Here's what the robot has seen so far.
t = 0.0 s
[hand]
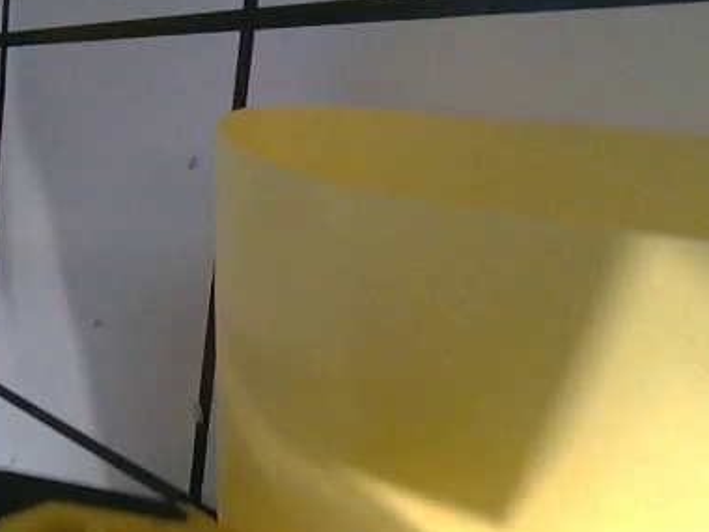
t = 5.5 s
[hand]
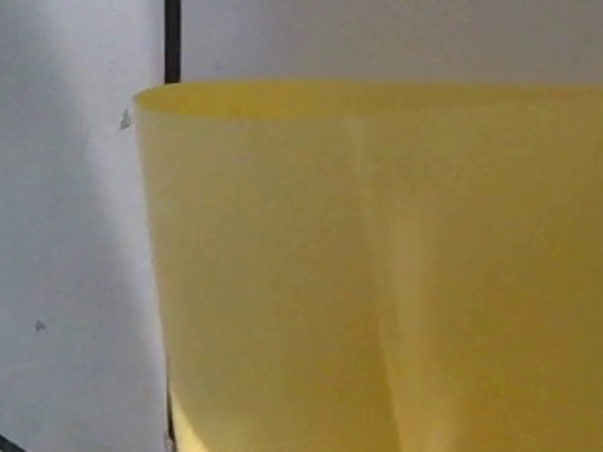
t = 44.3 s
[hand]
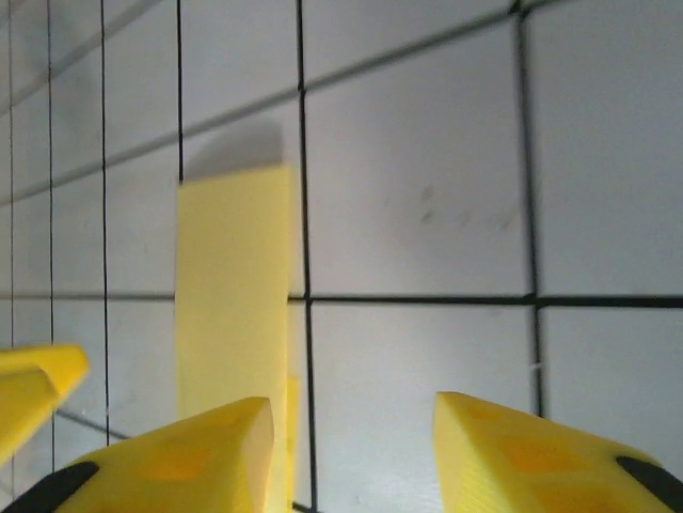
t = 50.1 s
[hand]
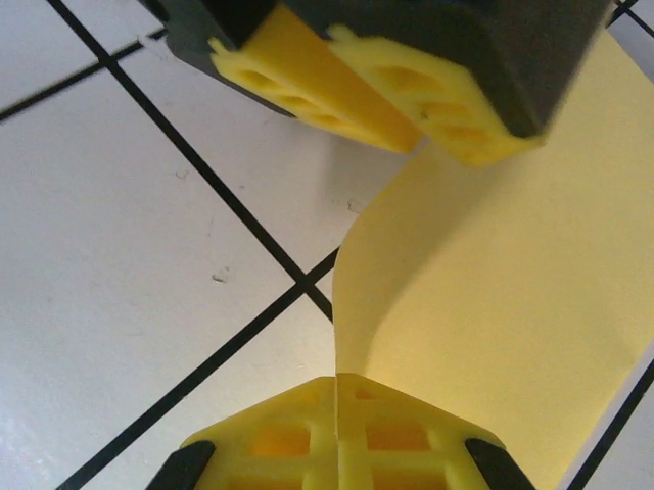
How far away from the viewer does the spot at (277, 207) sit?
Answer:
13.0 cm
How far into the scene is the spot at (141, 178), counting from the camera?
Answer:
12.5 cm
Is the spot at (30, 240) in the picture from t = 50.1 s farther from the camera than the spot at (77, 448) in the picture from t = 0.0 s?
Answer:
no
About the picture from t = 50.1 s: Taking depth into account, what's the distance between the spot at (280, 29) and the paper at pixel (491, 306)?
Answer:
10.3 cm
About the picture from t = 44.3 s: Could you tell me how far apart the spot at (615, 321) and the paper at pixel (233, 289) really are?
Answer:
17.6 cm
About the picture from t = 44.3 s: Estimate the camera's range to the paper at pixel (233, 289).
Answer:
23.1 cm
